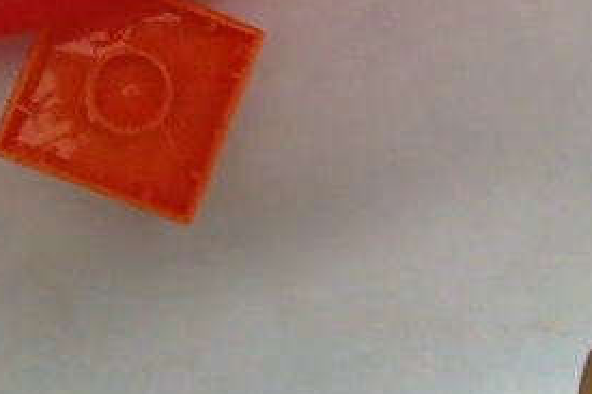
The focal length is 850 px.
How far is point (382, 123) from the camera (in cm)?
14.5
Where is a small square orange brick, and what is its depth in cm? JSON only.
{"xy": [130, 102], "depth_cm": 12.9}
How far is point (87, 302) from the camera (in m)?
0.138
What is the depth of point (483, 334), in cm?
14.8
